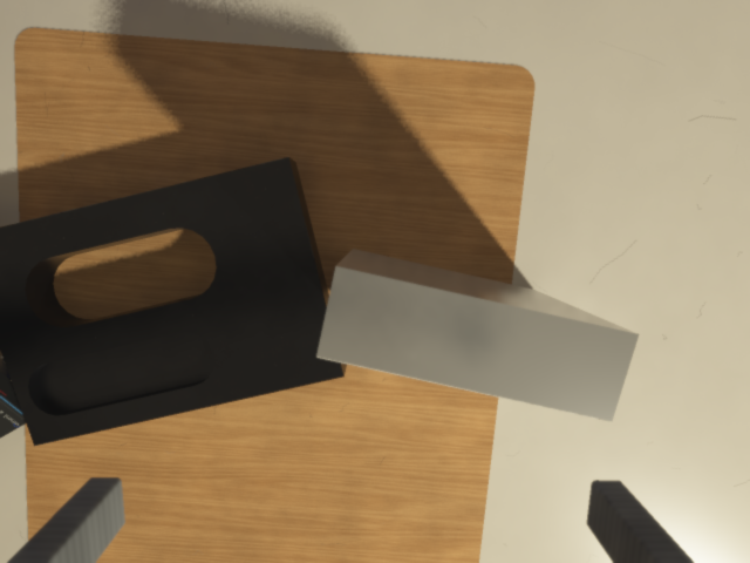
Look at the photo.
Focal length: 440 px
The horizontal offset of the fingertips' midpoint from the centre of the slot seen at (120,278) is 15.0 cm.
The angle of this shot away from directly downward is 7 deg.
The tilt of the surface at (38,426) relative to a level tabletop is 0 deg.
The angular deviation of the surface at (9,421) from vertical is 71 deg.
